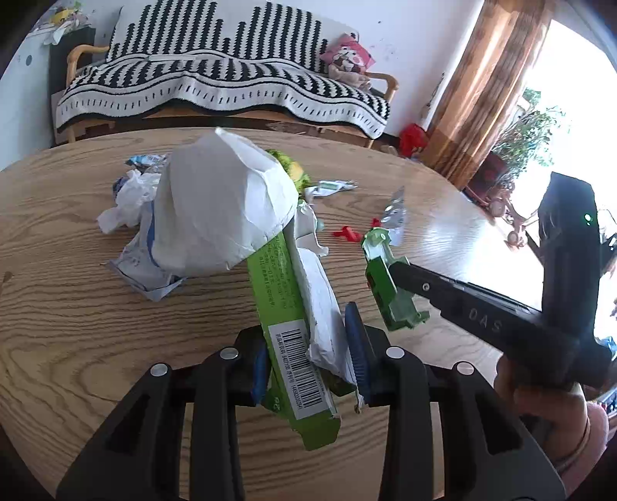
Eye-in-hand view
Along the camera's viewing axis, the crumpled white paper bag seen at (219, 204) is 8.6 cm out.
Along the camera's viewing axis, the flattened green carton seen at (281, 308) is 9.7 cm out.
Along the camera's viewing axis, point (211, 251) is 9.0 cm out.
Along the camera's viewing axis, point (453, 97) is 157.7 cm out.
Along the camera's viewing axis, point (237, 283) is 17.6 cm out.
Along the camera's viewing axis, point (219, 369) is 6.8 cm out.
